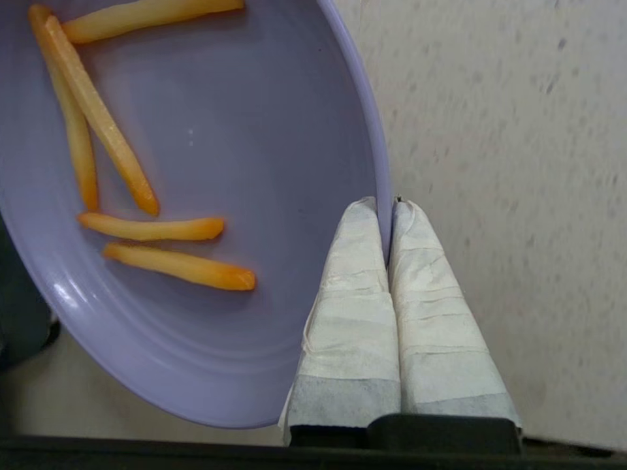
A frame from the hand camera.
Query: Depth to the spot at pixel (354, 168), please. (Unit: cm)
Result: 14.2 centimeters.
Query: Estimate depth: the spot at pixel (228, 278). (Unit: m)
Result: 0.175 meters.
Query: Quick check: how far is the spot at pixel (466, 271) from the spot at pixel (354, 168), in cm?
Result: 11.4 centimeters.
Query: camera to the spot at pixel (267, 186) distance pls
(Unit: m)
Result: 0.170 meters.
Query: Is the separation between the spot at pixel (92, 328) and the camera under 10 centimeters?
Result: No.
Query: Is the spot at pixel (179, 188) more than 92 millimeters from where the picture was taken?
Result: Yes.
